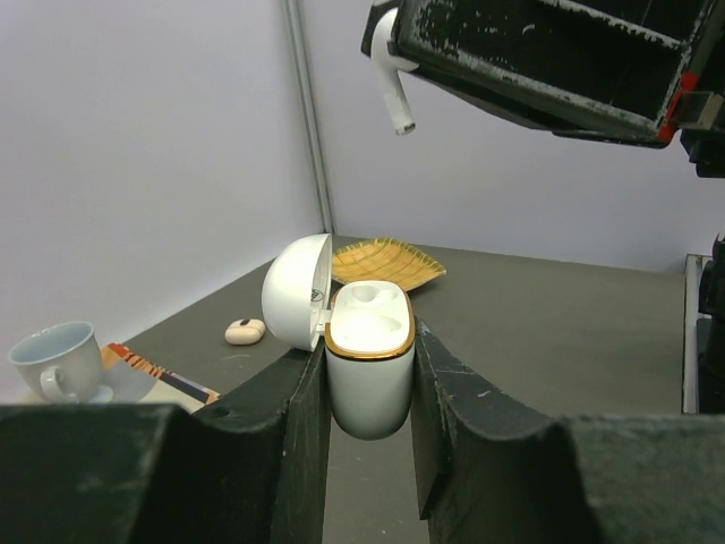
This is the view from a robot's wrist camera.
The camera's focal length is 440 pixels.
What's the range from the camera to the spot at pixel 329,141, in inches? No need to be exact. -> approx. 39 inches
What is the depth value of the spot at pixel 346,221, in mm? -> approx. 1055 millimetres
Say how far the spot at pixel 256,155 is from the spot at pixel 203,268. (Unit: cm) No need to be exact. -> approx. 25 centimetres
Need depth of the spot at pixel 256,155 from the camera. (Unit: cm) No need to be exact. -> approx. 88 centimetres
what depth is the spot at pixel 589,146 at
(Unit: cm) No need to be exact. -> approx. 70 centimetres
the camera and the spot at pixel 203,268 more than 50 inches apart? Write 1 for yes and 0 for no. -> 0
